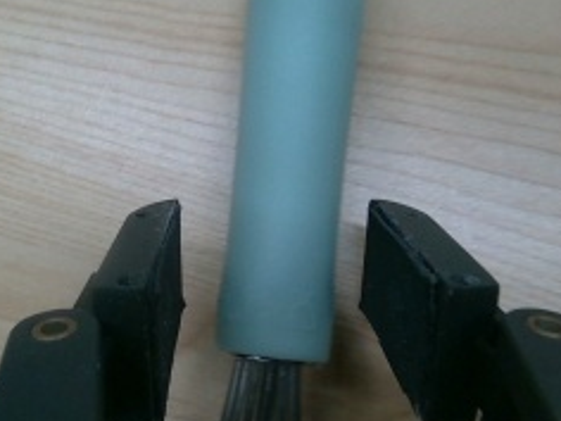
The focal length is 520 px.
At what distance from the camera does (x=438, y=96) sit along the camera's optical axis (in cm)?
12.3

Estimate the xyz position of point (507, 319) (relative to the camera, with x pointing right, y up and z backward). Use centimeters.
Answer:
(3.0, -1.5, -7.0)

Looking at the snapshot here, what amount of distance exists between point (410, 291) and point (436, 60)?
68mm

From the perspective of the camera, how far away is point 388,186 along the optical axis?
120 mm

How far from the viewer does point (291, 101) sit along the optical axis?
10.3 centimetres

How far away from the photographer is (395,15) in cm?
12.7

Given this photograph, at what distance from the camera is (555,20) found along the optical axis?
0.124 metres

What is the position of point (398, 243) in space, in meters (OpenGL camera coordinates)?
(0.018, -0.005, -0.082)

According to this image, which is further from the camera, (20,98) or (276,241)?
(20,98)

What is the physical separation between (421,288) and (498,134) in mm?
61

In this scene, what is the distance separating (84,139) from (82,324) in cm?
7.3

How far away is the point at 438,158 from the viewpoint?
121mm

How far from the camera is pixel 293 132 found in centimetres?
10.2

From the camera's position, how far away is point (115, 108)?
0.128 metres

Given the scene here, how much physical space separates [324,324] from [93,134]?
78 millimetres

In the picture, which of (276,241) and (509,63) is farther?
(509,63)

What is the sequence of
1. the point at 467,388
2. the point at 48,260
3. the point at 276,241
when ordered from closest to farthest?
1. the point at 467,388
2. the point at 276,241
3. the point at 48,260

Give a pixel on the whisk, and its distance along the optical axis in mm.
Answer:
[288,143], 102 mm
